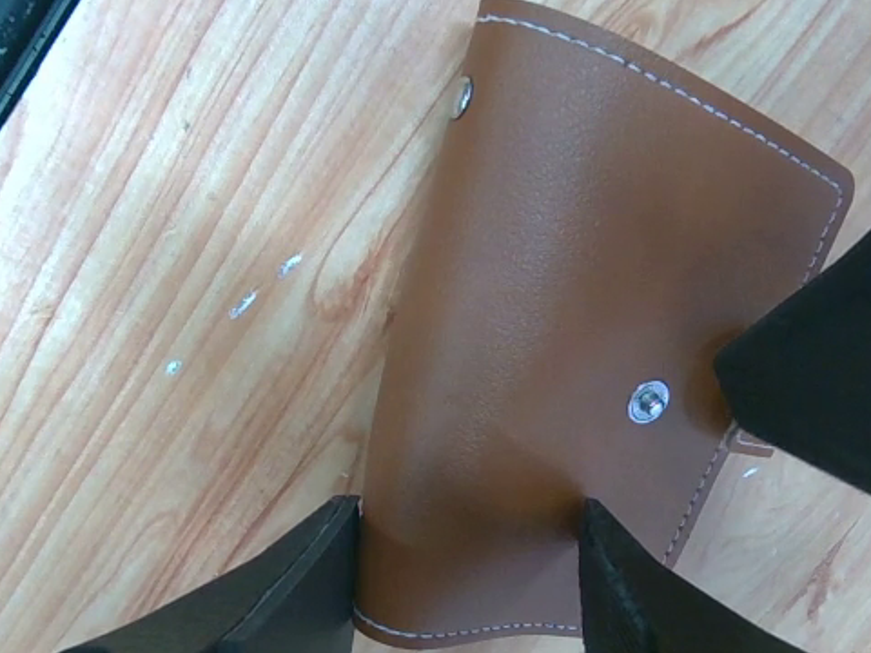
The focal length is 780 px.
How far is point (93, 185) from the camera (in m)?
0.12
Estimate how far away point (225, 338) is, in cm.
13.8
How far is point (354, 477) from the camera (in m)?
0.15
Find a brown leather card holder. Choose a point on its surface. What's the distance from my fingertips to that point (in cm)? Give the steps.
Where the fingertips would meet: pixel (464, 515), depth: about 14.9 cm
Brown leather card holder: pixel (634, 216), depth: about 13.0 cm
Ahead = object depth - fingertip depth = 13.0 - 14.9 = -1.9 cm
Right of the fingertips: about 2.9 cm
Down from the fingertips: about -5.2 cm
Distance = sqrt(ahead^2 + right^2 + down^2) = sqrt((-1.9)^2 + 2.9^2 + (-5.2)^2) = 6.2 cm
